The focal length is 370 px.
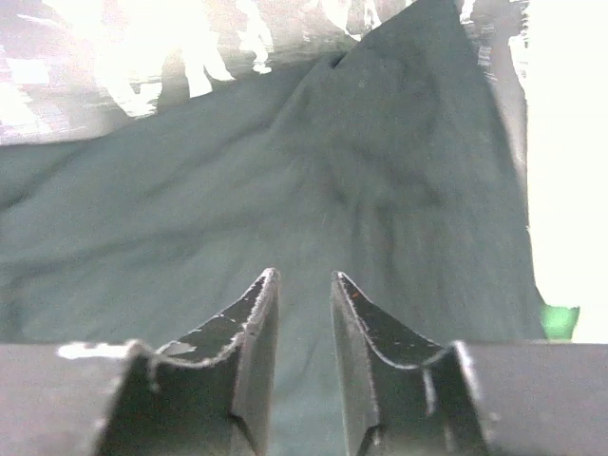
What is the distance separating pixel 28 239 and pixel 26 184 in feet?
0.160

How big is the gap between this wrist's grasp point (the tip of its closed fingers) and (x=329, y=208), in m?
0.123

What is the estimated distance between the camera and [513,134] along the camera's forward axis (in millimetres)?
232

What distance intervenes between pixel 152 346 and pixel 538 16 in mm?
370

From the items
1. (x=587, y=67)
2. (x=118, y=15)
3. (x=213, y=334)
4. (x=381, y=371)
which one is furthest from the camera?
(x=118, y=15)

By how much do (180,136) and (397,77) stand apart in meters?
0.154

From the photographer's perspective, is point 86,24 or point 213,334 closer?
point 213,334

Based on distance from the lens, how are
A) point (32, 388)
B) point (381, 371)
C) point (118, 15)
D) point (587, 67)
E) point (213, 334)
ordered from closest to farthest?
point (32, 388)
point (381, 371)
point (213, 334)
point (587, 67)
point (118, 15)

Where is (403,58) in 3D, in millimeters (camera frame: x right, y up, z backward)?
(59, 107, -229)

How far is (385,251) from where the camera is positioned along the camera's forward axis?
0.269 m

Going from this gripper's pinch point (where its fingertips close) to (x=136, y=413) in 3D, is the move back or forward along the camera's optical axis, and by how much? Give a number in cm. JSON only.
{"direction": "back", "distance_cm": 11.4}

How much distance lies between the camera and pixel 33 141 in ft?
0.929

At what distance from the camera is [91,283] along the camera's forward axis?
1.038 feet

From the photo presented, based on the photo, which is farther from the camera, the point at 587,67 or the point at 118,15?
the point at 118,15

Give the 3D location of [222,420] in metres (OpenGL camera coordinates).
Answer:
(-0.013, -0.029, -0.057)

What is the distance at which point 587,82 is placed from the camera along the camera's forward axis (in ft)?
0.704

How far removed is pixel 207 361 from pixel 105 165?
266mm

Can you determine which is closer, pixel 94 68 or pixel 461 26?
pixel 461 26

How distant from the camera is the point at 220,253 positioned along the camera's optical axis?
28.9cm

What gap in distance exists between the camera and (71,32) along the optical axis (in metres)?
0.254

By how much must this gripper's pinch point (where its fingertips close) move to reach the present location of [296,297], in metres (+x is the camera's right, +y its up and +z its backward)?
(-0.007, -0.032, -0.143)

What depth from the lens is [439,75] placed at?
229 mm

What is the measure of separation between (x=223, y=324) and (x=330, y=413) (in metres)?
0.271

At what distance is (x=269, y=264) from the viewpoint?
28.6 cm

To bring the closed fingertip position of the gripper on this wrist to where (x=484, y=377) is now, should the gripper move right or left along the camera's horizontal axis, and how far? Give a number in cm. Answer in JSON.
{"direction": "right", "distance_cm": 1.7}

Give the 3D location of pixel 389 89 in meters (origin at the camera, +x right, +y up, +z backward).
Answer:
(0.052, 0.090, -0.235)
